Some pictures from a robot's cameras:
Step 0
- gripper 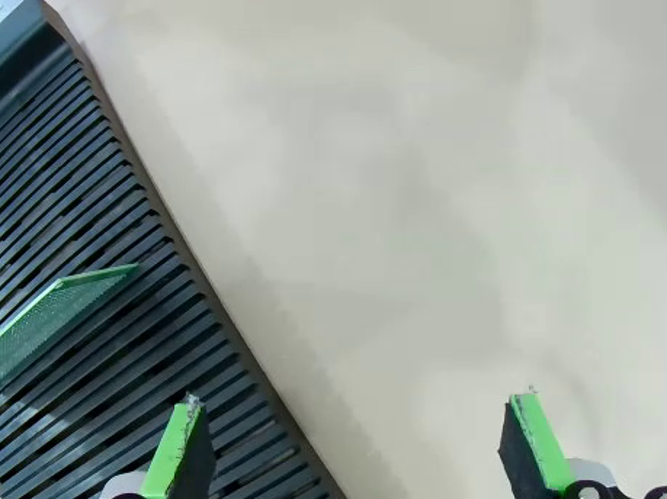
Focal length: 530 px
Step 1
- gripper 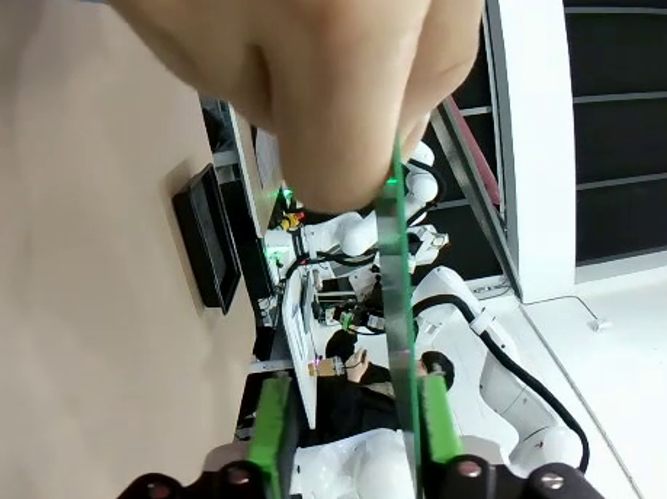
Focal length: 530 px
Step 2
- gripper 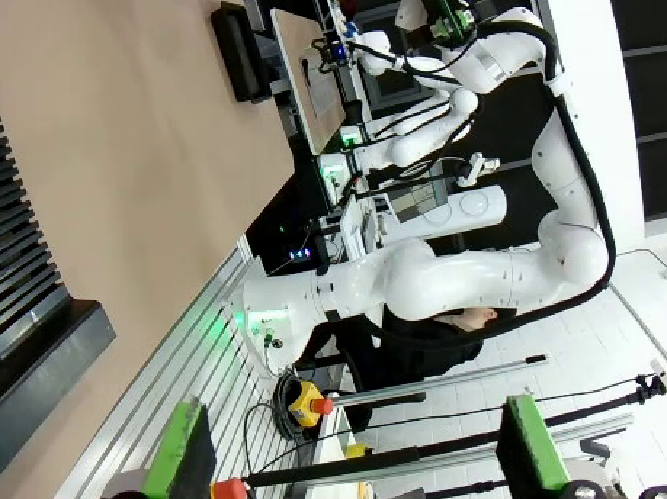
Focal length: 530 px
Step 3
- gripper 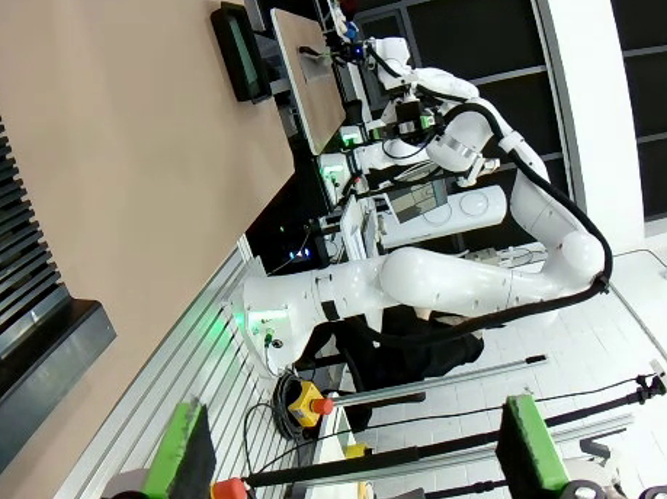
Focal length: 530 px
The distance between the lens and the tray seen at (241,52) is 89 cm.
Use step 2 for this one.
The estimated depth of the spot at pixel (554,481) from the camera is 10 cm.
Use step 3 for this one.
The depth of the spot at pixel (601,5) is 403 cm.
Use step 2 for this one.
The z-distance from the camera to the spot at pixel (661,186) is 479 cm.
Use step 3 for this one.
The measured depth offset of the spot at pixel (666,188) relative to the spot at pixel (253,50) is 385 cm.
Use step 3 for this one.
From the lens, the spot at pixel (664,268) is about 422 cm away.
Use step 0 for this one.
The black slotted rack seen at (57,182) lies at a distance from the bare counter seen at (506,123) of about 23 cm.
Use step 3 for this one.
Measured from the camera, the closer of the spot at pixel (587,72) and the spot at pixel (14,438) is the spot at pixel (14,438).
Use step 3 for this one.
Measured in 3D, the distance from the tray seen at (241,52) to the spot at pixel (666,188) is 540 cm.
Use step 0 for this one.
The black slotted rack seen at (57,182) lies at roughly 25 cm from the camera.
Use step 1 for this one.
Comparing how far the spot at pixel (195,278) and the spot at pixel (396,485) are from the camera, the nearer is the spot at pixel (195,278).
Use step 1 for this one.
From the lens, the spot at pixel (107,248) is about 45 cm away.
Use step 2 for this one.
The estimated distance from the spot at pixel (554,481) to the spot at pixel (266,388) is 99 cm.
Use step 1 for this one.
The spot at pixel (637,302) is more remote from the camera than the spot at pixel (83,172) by 421 cm.
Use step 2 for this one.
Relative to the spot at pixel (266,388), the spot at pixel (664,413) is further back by 174 cm.
